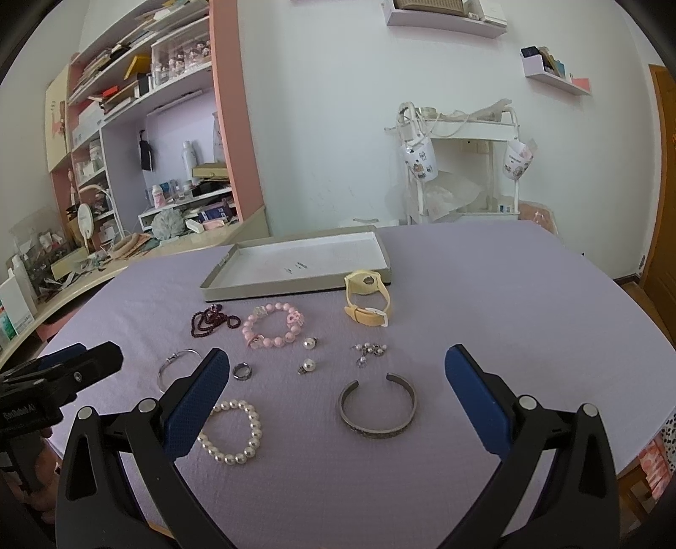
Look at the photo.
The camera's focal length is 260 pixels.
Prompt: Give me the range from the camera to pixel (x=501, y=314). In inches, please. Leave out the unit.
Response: 10.8

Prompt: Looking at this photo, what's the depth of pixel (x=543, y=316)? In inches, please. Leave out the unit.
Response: 9.9

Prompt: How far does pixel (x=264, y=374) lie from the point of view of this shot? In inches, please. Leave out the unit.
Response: 9.7

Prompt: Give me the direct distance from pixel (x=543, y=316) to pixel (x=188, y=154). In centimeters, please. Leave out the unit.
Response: 118.3

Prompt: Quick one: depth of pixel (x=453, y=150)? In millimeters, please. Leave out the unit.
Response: 887

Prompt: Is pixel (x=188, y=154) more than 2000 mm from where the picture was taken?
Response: no

